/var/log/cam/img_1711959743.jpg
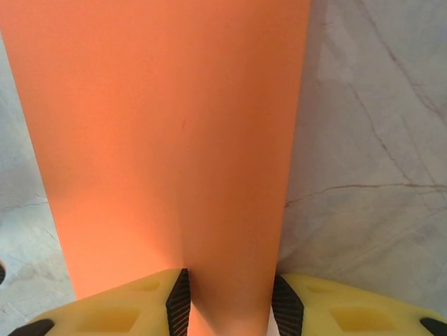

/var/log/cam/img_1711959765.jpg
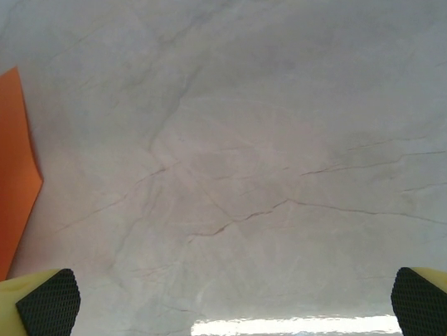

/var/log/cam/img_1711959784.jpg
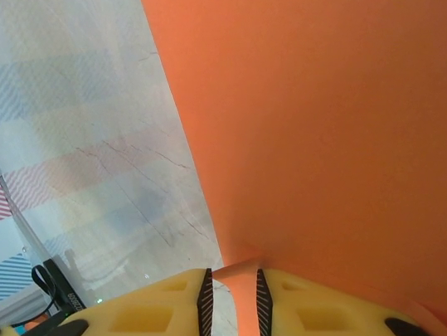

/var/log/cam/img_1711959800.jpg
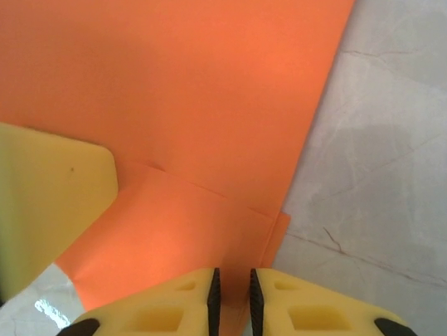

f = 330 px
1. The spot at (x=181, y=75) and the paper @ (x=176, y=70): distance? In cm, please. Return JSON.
{"value_cm": 0.2}
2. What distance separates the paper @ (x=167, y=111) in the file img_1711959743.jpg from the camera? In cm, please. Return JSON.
{"value_cm": 8.0}
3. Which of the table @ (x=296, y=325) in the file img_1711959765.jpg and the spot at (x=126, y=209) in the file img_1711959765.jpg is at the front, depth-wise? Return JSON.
{"value": "table @ (x=296, y=325) in the file img_1711959765.jpg"}
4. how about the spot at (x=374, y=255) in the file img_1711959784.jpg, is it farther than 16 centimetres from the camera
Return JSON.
{"value": false}
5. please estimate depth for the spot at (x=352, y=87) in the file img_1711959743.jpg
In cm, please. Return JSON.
{"value_cm": 6.0}
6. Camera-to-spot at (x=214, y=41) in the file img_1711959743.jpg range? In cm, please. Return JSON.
{"value_cm": 6.7}
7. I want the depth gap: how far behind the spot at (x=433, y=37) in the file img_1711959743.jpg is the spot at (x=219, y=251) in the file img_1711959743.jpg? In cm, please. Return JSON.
{"value_cm": 3.9}
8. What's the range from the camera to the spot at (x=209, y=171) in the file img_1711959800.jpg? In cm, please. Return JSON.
{"value_cm": 9.6}
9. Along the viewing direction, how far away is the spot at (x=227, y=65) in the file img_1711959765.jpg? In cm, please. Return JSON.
{"value_cm": 19.3}
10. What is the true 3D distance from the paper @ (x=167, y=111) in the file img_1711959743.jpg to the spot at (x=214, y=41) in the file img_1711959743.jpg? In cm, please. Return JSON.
{"value_cm": 2.1}
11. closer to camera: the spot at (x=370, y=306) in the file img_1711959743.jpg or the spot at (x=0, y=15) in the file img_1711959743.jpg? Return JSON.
{"value": "spot at (x=370, y=306) in the file img_1711959743.jpg"}
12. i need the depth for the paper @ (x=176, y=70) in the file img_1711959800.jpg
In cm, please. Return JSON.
{"value_cm": 9.8}
